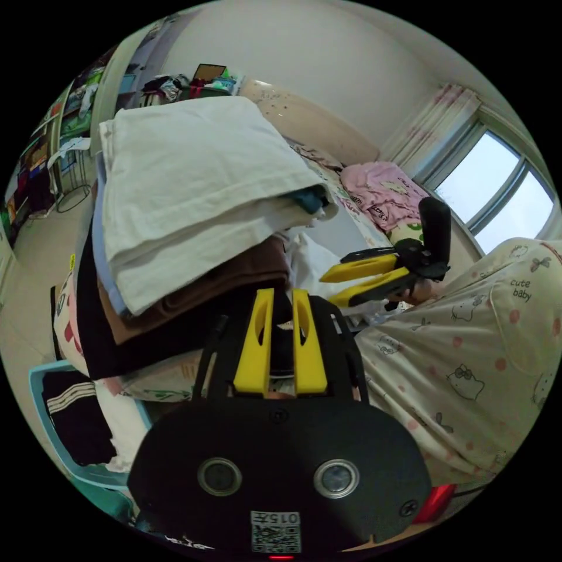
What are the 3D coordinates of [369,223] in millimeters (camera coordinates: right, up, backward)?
(635, 469, -1066)

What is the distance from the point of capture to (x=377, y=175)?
128.4 cm

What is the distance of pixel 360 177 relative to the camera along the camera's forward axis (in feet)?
4.200

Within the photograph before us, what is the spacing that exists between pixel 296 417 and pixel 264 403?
0.012 meters

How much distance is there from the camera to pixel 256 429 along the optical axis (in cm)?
4.1

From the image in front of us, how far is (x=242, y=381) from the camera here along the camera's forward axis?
0.062 m

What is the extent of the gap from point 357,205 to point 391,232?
35.1 centimetres

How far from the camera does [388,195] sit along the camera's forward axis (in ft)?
3.601

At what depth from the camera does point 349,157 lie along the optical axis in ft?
6.738

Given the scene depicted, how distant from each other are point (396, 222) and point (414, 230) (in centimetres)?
16.3

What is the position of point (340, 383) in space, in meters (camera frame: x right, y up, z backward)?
(0.024, -0.041, -0.061)

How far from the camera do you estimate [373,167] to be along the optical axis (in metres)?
1.307

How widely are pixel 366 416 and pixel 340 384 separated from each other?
0.062 feet

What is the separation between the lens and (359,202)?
118.8 cm

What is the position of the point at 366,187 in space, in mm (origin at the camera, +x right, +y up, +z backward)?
(736, 884, -1204)

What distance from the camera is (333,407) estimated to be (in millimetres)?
48

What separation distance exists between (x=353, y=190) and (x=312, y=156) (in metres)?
0.723
